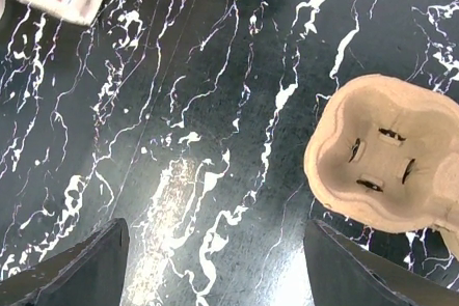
**tool tip to the tan pulp tray at (397, 159), distance please**
~232 mm.

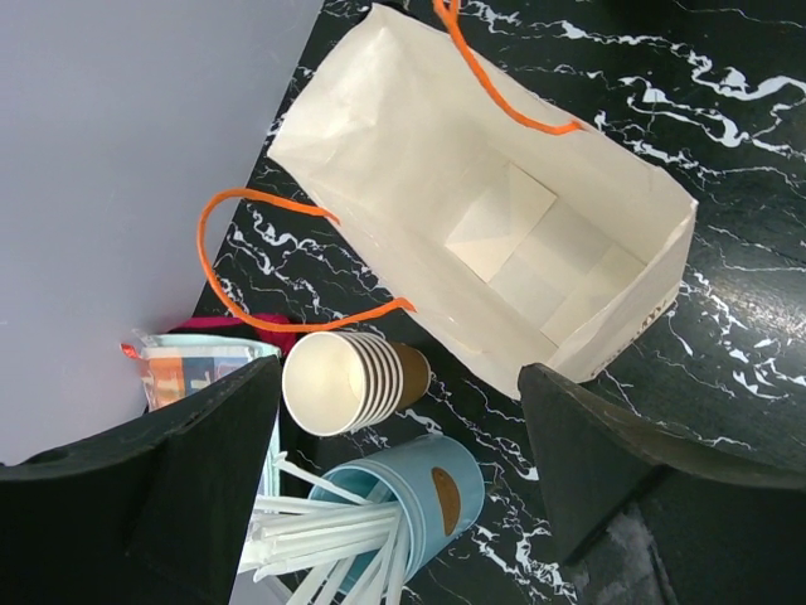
**tool tip to the white paper bag at (535, 246), distance please**
~376 mm.

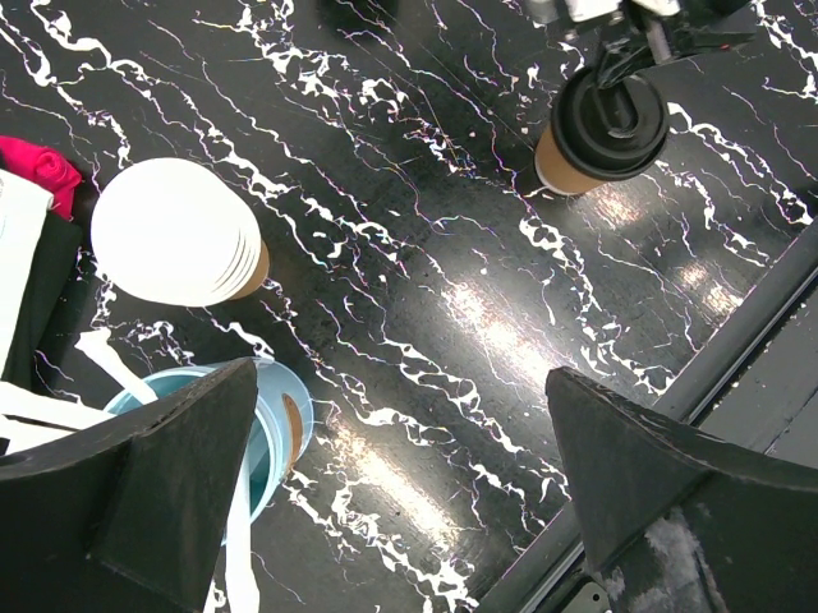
**tool tip to the blue cup at (283, 402), distance please**
~212 mm.

